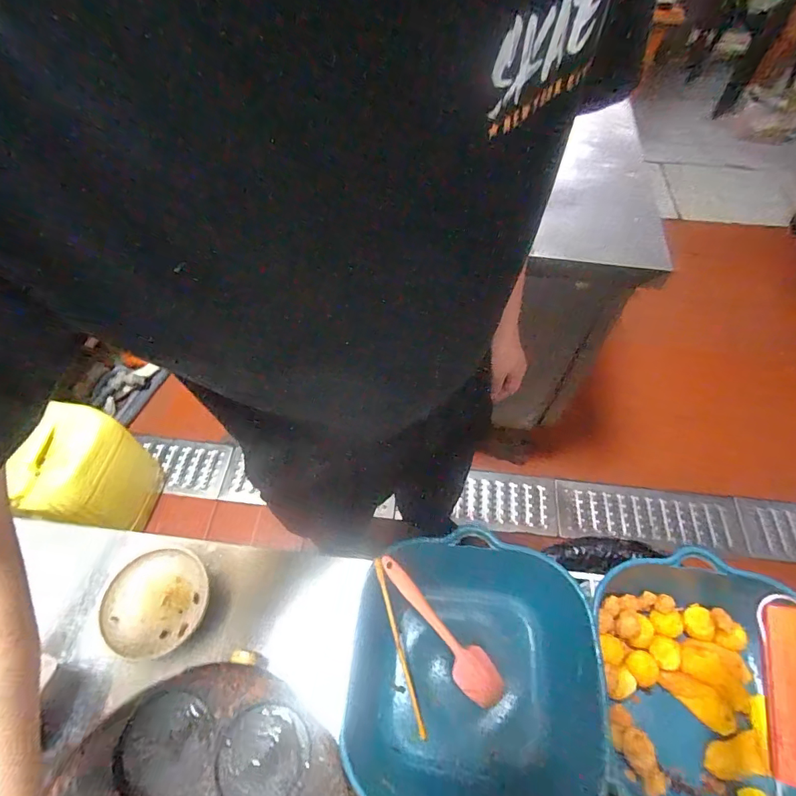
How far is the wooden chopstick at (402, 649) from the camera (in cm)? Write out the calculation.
Edge pixels: (377, 559), (423, 740)
Physical size ≈ 20.5 cm
Apparent size = √((423 − 377)² + (740 − 559)²) = 187 px
Focal length ≈ 450 px
Distance from the camera = focal length × physical size ÷ apparent size = 450 × 20.5 ÷ 187 = 49.3 cm
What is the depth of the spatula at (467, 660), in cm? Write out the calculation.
Edge pixels: (387, 555), (489, 708)
Physical size ≈ 20.6 cm
Apparent size = √((489 − 387)² + (708 − 555)²) = 184 px
Distance from the camera = focal length × physical size ÷ apparent size = 450 × 20.6 ÷ 184 = 50.4 cm
